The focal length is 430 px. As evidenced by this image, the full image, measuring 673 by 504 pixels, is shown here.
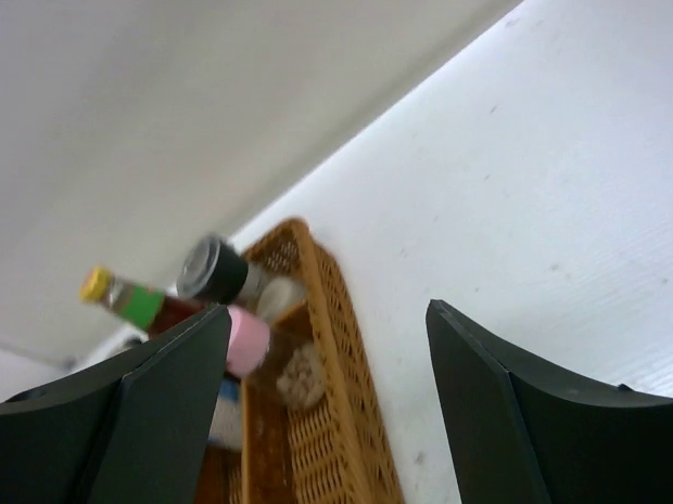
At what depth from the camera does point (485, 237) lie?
0.367 m

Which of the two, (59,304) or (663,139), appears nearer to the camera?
(663,139)

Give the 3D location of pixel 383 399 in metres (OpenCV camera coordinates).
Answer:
(0.039, 0.122, 0.351)

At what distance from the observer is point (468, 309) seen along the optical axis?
1.123ft

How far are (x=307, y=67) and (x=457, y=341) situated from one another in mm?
517

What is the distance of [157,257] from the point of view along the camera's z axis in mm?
745

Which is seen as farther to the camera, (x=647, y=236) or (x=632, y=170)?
(x=632, y=170)

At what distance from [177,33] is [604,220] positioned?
1.603 feet

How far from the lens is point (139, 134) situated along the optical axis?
0.583m

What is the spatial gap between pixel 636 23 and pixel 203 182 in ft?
1.820

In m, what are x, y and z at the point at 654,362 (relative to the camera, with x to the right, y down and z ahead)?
(0.186, 0.065, 0.244)

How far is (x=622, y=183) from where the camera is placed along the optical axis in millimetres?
311

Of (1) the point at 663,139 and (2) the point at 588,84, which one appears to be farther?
(2) the point at 588,84

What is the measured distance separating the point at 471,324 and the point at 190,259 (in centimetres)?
32.8

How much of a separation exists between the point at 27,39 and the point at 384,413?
0.557 metres

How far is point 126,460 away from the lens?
0.259 feet

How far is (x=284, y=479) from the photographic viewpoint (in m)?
0.353

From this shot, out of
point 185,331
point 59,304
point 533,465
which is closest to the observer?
point 533,465

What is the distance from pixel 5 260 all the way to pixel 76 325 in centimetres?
19.4

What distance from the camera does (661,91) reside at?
328 mm

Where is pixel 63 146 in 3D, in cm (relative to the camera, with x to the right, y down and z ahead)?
(-37.0, -14.3, 57.9)

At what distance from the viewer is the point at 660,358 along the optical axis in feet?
0.799

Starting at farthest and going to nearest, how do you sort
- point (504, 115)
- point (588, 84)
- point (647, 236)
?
point (504, 115), point (588, 84), point (647, 236)
